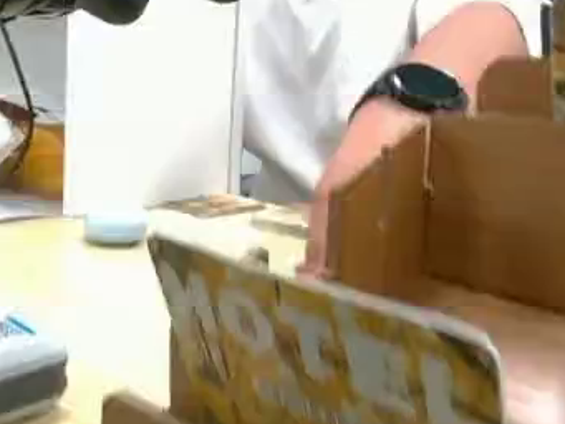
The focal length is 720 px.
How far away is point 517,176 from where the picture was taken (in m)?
0.200

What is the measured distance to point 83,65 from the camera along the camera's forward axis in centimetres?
55.7

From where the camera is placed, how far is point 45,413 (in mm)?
259

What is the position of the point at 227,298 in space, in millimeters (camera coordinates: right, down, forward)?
(-7, 11, 97)

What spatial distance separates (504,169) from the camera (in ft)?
0.661

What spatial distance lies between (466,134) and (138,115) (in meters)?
0.439

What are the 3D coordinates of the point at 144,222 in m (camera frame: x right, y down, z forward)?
(-0.098, 0.007, 0.506)

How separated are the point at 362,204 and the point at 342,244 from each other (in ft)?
0.040

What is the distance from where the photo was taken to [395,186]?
19.9 centimetres

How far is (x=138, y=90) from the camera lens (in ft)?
1.967

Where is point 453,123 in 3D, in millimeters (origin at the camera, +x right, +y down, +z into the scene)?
(48, -25, 208)

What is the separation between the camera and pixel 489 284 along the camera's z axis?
211mm

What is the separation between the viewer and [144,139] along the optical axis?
614mm

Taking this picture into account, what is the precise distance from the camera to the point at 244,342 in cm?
9.9
